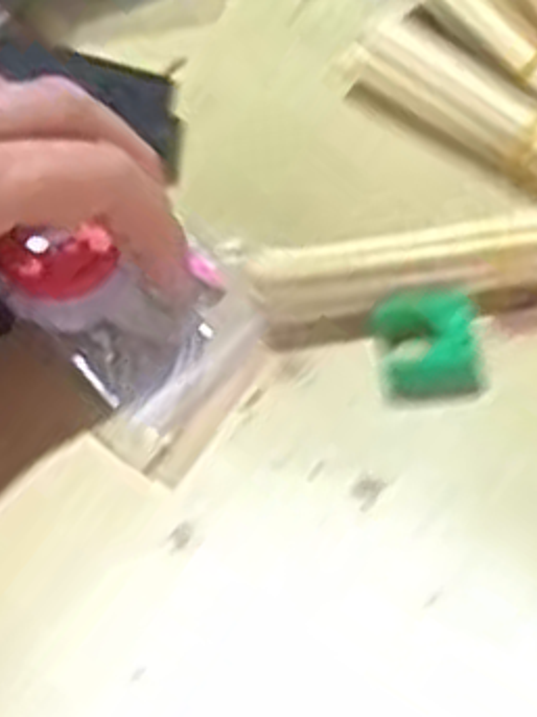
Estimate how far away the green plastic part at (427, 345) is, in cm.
39.4
